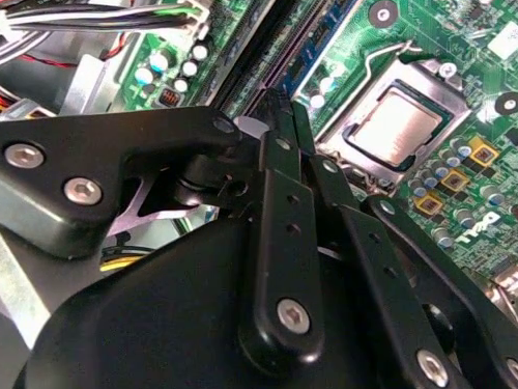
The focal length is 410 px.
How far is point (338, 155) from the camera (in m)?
0.20
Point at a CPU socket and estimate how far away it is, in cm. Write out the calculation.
Pixel: (392, 124)
Edges: (352, 164), (438, 77)
Span in pixels = √((438 − 352)² + (164 − 77)²) = 122 px
Real span ≈ 5.6 cm
Distance = focal length × real span ÷ span in pixels = 410 × 5.6 ÷ 122 = 18.8 cm
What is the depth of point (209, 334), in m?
0.06
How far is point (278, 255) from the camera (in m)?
0.08
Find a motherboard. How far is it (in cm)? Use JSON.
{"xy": [424, 36], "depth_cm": 17.3}
